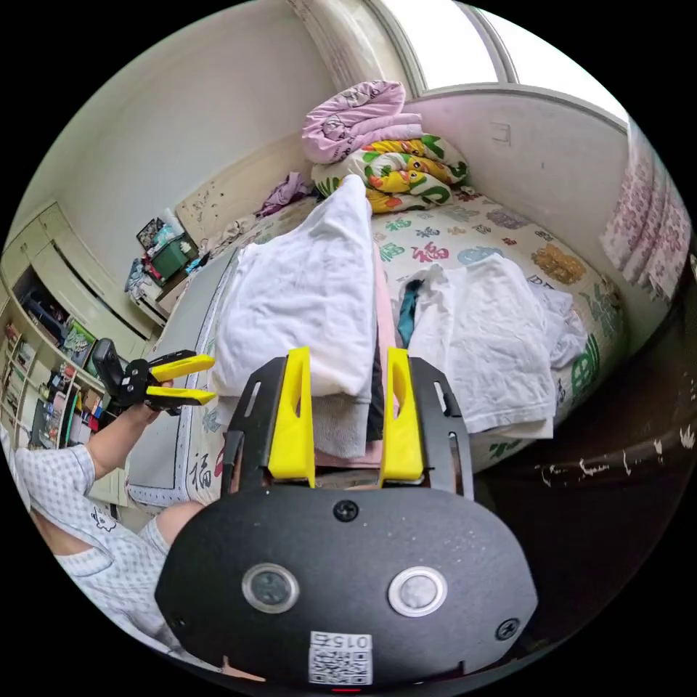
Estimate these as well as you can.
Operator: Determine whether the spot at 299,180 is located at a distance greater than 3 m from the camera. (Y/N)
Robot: N
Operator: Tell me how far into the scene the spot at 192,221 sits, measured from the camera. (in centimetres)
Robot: Approximately 151.1 cm
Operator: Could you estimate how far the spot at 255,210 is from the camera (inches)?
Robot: Approximately 64.5 in
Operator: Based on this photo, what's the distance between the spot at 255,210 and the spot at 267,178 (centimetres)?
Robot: Approximately 34.6 cm
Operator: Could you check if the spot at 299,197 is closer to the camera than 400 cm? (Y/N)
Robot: Y
